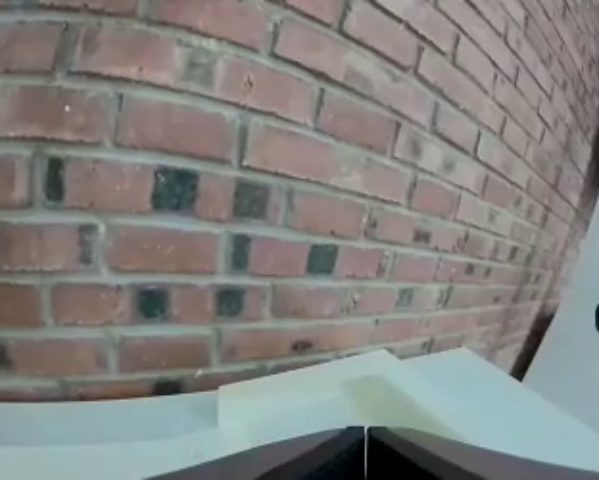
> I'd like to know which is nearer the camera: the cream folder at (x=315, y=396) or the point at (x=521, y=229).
It's the cream folder at (x=315, y=396).
